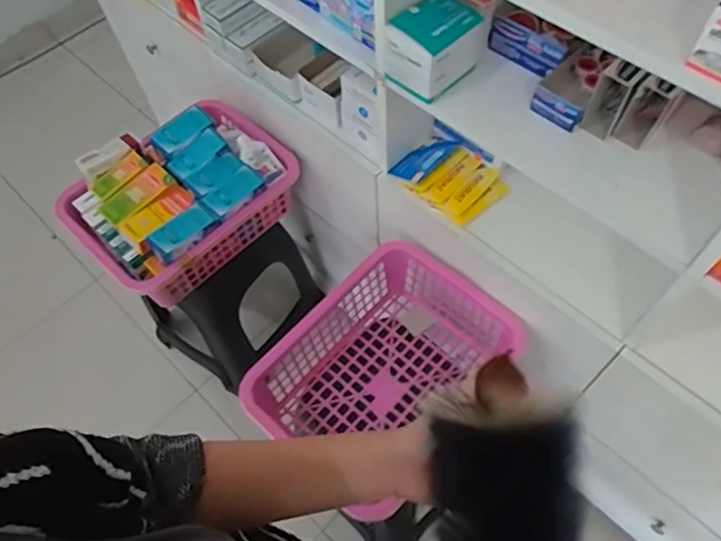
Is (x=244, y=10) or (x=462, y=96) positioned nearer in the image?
(x=462, y=96)

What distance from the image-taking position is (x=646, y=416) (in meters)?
0.894

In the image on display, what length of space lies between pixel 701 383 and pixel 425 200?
503 mm

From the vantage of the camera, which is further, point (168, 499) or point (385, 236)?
point (385, 236)

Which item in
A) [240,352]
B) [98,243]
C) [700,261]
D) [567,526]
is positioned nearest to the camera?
[567,526]

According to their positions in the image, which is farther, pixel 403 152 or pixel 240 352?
pixel 240 352

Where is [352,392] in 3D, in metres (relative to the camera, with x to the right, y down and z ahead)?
(-0.014, 0.223, 1.042)

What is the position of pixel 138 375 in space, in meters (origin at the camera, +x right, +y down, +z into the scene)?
(-0.621, 0.293, 1.603)

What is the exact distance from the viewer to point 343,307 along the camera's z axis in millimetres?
1038

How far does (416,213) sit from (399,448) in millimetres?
617

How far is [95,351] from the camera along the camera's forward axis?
1.679m

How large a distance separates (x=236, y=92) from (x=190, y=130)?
183 mm

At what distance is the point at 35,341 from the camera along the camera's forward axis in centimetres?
166.6

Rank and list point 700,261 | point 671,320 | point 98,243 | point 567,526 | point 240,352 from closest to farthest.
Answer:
point 567,526 → point 700,261 → point 671,320 → point 98,243 → point 240,352

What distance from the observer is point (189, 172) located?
3.640 feet

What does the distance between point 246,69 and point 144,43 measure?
0.427m

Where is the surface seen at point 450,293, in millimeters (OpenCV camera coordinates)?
(165, 43, 1034)

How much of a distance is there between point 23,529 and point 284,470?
232 millimetres

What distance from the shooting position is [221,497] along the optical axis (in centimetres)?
43.4

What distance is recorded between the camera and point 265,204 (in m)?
1.160

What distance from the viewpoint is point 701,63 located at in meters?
0.485

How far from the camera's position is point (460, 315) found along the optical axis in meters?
1.045

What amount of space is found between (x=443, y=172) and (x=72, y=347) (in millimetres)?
1272
